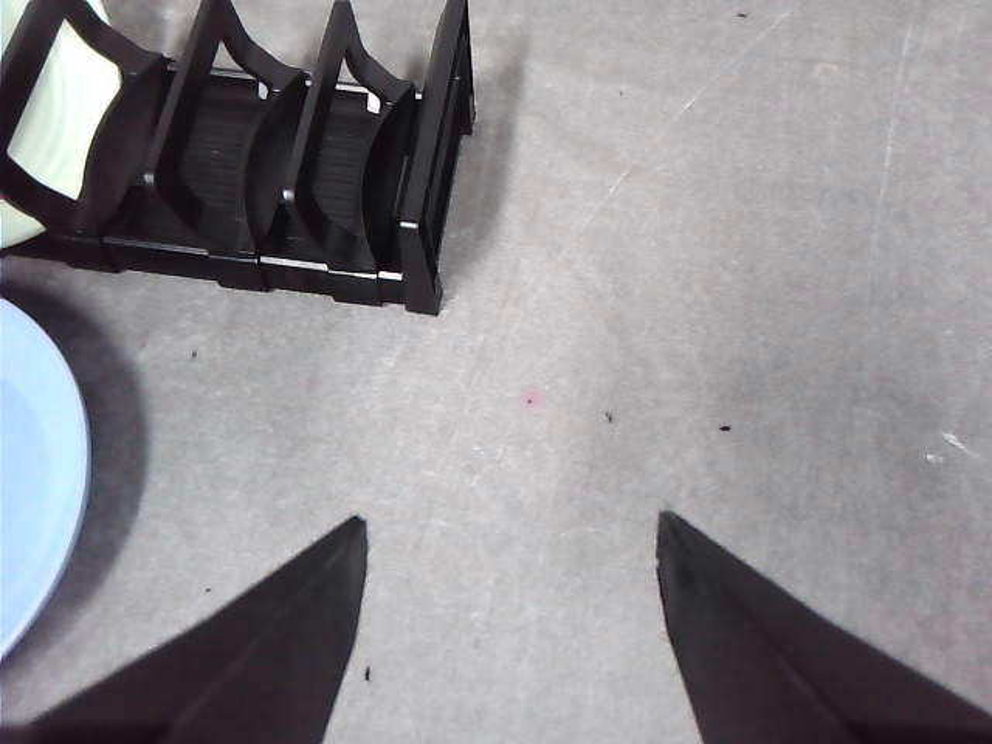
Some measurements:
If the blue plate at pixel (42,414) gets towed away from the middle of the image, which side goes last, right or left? right
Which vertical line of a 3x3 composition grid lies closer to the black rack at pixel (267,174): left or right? left
